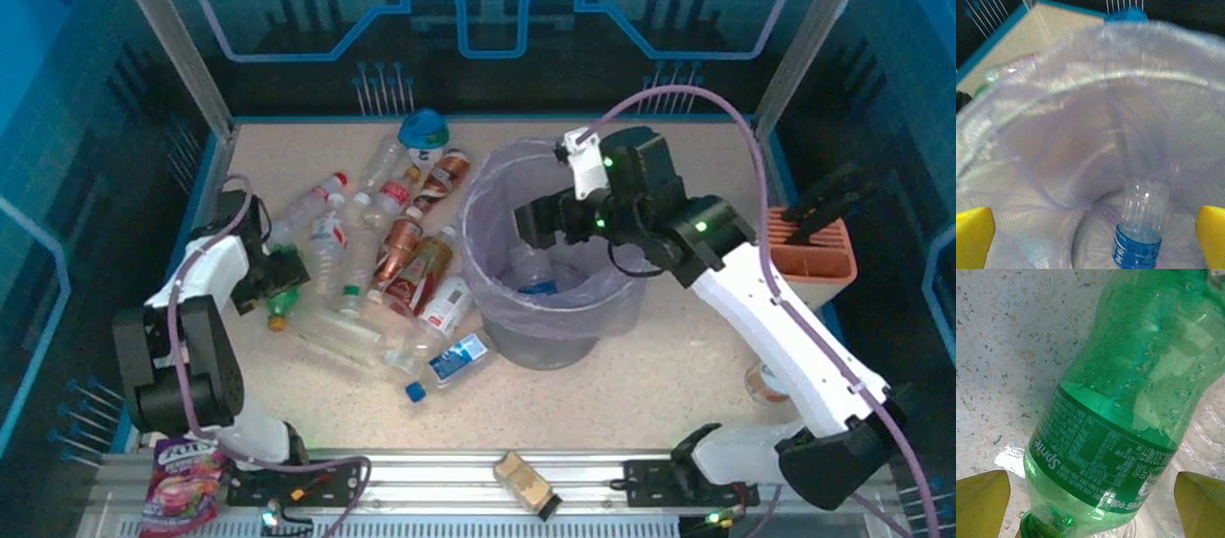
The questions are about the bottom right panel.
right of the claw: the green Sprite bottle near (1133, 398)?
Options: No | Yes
Yes
